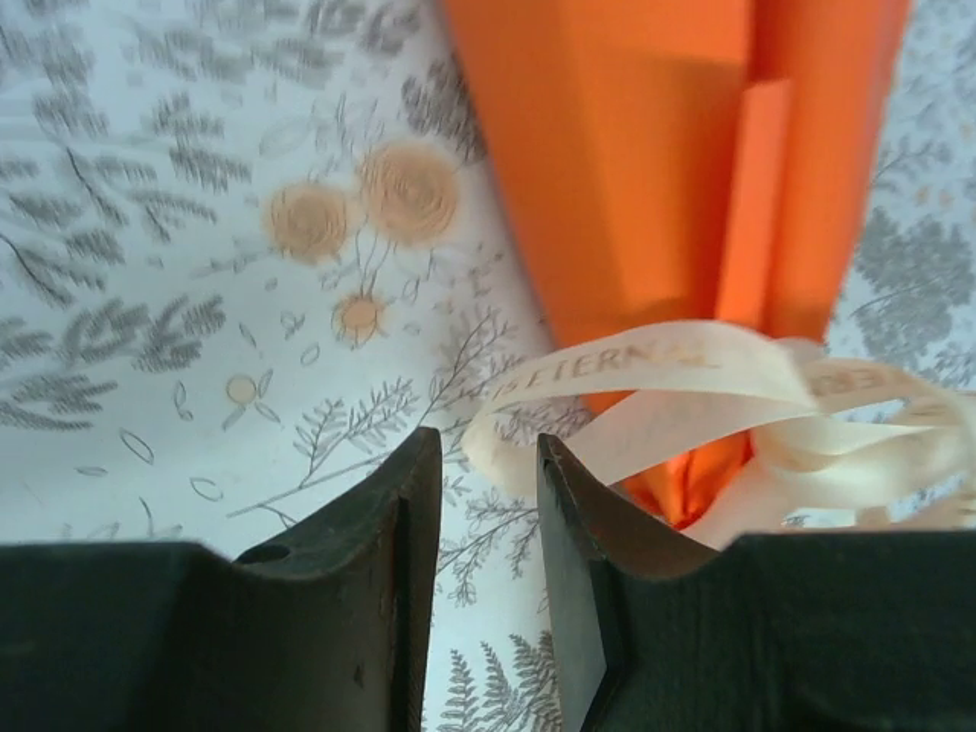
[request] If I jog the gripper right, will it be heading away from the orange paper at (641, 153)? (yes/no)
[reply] no
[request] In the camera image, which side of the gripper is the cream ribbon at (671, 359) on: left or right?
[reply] right
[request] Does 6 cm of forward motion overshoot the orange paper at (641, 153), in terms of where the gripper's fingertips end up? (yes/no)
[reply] no
